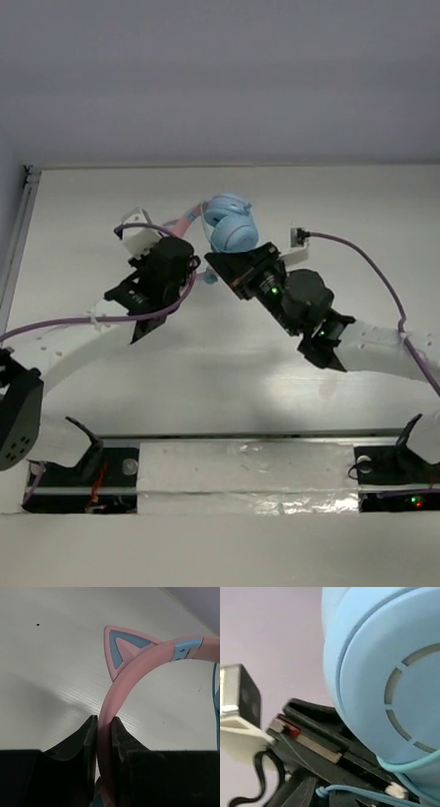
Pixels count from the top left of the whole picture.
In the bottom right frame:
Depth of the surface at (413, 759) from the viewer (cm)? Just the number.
15.6
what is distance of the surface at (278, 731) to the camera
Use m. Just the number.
0.217
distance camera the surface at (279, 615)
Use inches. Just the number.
26.6
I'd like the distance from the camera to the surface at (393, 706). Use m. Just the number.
0.144
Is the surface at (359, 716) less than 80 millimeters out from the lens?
No.
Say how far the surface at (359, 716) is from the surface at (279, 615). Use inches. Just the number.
21.8
